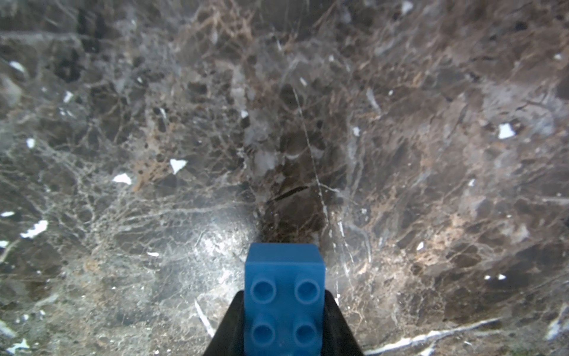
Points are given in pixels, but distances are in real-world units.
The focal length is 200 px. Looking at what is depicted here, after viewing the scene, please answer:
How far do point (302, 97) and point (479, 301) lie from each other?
0.151 m

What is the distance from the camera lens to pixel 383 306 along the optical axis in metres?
0.120

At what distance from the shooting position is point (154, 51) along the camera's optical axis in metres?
0.080

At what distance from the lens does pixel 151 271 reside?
112 millimetres

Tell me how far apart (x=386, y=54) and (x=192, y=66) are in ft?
0.258

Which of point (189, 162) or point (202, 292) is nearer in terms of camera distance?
point (189, 162)

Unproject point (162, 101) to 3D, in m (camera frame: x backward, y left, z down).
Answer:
(-0.086, 0.051, -0.032)

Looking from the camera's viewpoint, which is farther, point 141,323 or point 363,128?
point 141,323

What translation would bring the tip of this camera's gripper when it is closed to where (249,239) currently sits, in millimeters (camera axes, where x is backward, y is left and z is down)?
(-11, 17, -23)

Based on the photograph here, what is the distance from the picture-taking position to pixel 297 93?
8.5 centimetres

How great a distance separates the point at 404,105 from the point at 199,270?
12.8 centimetres

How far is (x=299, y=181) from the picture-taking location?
96mm

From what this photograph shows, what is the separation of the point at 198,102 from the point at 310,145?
2.04 inches

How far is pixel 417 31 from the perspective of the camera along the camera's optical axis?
7.8 cm

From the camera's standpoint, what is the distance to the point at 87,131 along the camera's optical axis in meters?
0.089

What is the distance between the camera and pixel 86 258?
109 mm

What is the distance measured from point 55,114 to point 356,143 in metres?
0.133

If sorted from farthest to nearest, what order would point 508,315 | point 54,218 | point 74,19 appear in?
point 508,315 > point 54,218 > point 74,19

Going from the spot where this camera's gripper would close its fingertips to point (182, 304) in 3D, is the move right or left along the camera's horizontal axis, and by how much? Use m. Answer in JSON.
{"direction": "left", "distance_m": 0.060}

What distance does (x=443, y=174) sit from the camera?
0.313 feet

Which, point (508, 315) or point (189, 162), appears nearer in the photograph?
point (189, 162)

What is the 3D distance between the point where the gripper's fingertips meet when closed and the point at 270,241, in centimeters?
2.5

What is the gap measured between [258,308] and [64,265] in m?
0.117

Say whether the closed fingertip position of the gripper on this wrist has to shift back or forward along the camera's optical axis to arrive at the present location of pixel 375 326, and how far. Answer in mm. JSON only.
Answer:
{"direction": "forward", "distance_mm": 30}

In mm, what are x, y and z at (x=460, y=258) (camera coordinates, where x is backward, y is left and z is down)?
(-110, -98, 39)

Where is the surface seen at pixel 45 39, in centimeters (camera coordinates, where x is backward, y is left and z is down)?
(-7.9, 9.3, -5.3)

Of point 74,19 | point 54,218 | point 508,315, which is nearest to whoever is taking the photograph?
point 74,19
